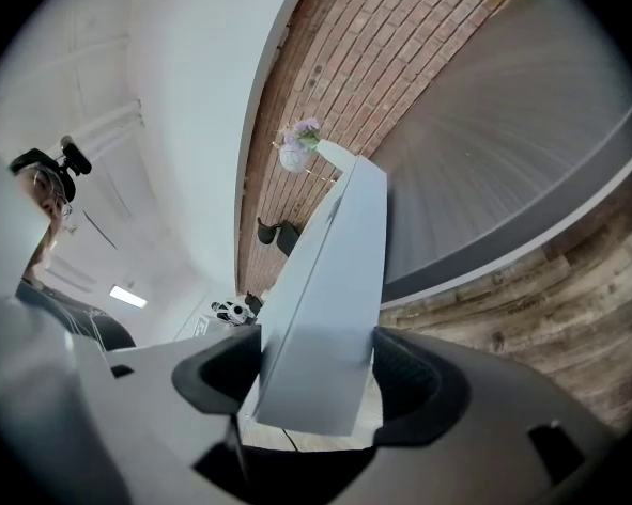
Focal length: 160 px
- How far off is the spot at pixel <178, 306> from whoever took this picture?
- about 315 cm
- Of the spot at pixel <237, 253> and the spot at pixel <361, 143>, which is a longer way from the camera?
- the spot at pixel <237, 253>
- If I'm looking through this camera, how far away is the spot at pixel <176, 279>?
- about 330 cm
